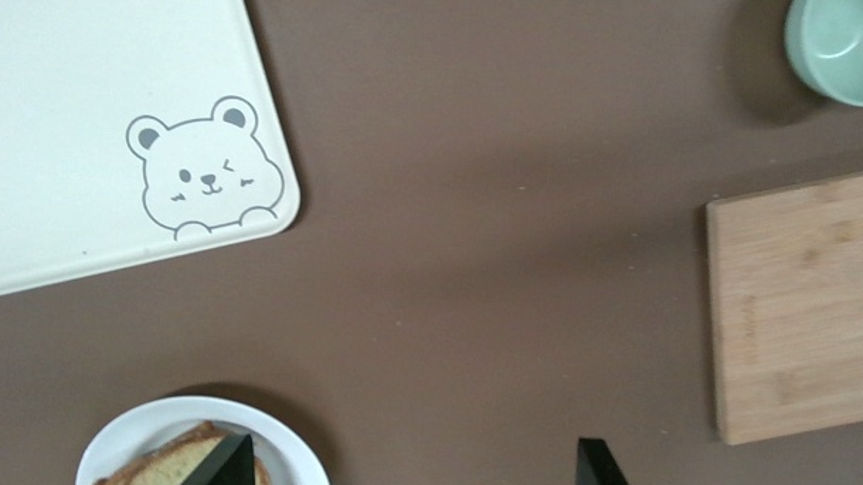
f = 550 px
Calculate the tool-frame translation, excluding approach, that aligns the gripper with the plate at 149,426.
You'd move 25.5 centimeters left and 12.7 centimeters down.
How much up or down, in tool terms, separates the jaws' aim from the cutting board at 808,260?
Offset is 1.7 centimeters up.
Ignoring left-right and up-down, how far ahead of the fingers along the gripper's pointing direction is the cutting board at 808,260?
About 30.6 centimeters.
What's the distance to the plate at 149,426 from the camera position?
Roughly 47.5 centimeters.
